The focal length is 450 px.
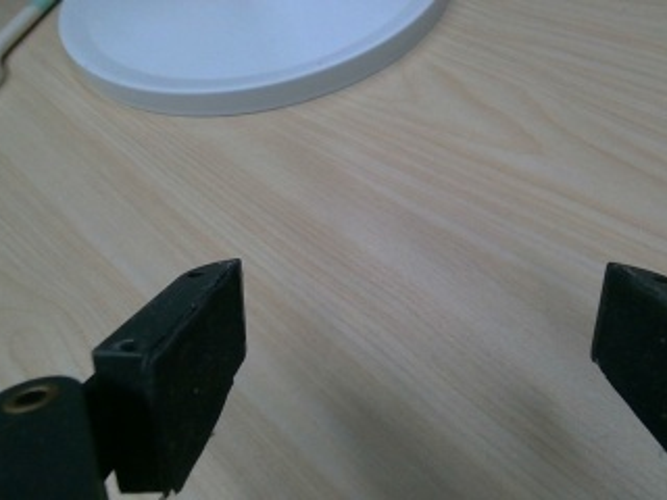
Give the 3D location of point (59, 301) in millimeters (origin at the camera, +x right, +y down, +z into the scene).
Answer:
(-91, 17, 160)

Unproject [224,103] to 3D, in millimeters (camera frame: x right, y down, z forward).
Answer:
(-46, -62, 197)

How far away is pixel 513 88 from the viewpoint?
0.603 ft

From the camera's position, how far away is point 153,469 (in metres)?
0.066

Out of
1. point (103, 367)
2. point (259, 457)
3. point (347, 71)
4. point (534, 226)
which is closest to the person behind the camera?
point (103, 367)

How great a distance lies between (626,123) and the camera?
163 mm

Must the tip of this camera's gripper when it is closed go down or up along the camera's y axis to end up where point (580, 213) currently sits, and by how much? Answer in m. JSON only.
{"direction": "up", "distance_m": 0.019}

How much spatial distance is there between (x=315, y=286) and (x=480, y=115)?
9.7 centimetres

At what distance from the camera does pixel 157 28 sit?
0.230 meters

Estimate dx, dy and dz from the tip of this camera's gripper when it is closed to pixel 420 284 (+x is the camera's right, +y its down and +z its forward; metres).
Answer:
(0.008, 0.004, 0.030)

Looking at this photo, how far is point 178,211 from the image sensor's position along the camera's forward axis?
174 millimetres

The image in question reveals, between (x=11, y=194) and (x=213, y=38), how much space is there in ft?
0.359

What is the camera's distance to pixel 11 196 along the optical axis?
0.193m

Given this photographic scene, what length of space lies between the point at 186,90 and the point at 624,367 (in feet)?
0.615

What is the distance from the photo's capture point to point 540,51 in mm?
194

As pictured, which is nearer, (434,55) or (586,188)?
(586,188)

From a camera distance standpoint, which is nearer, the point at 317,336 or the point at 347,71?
the point at 317,336

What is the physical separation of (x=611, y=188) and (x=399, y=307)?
86 mm

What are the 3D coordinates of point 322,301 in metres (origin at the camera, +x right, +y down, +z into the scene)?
(-0.003, 0.016, 0.144)

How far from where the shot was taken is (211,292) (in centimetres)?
8.0

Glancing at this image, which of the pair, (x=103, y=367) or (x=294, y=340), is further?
(x=294, y=340)

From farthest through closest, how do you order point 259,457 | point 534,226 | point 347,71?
point 347,71, point 534,226, point 259,457

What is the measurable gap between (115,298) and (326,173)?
84 mm

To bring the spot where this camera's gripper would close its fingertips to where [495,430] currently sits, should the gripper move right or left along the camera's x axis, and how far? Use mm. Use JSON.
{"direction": "right", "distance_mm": 23}

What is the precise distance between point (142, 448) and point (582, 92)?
19.3 cm

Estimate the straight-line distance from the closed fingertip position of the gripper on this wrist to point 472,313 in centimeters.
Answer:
3.4

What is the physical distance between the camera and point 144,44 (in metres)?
0.224
